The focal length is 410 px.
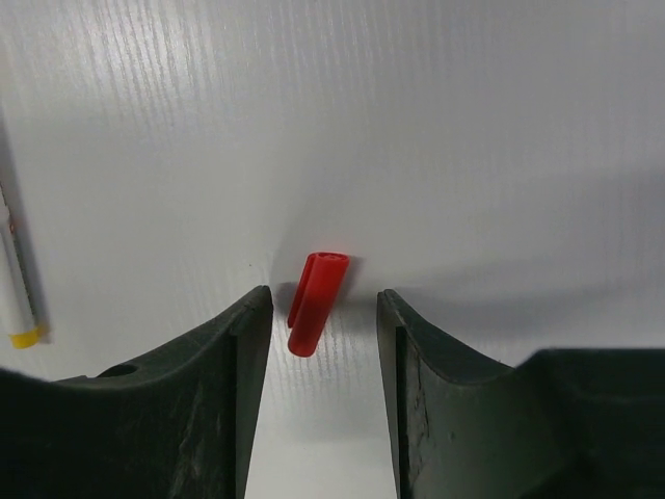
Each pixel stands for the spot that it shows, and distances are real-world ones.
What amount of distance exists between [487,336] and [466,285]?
22 millimetres

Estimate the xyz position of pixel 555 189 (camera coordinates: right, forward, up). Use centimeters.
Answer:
(7.1, 13.4, 1.9)

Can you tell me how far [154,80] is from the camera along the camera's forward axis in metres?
0.139

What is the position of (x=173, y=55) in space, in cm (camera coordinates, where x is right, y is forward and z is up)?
(-5.6, 13.6, 6.4)

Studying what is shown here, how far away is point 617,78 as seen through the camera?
0.123 m

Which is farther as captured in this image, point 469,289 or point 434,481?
point 469,289

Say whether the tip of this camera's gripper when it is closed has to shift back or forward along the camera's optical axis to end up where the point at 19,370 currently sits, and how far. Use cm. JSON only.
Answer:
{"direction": "forward", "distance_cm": 3.7}

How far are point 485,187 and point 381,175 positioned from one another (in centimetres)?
3.5

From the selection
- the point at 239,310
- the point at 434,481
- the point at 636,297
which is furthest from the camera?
the point at 636,297

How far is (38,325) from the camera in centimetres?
17.3

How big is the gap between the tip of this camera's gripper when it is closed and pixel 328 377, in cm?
3.9

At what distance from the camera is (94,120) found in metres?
0.145

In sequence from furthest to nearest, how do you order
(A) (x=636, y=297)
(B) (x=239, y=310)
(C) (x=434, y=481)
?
(A) (x=636, y=297), (B) (x=239, y=310), (C) (x=434, y=481)

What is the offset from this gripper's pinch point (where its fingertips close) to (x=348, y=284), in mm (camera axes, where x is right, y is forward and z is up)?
(6, 2, 3)

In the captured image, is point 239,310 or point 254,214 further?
point 254,214

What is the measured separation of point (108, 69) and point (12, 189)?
6.3 cm

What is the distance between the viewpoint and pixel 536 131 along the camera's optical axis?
0.424 ft

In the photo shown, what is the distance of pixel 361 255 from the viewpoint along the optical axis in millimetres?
148

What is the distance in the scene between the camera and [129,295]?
164mm

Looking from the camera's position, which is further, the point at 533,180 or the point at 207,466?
the point at 533,180

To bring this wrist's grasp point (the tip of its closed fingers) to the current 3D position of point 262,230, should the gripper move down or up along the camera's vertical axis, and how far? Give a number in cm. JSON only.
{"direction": "up", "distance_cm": 2.3}

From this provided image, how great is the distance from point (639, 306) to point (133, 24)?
0.649 feet

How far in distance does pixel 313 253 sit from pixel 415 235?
0.037 m

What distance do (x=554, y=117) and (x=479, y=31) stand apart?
36 millimetres

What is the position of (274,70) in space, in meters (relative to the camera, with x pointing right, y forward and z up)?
(-0.022, 0.133, 0.058)

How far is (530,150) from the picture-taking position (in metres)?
0.131

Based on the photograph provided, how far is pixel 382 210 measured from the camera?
14.2 cm
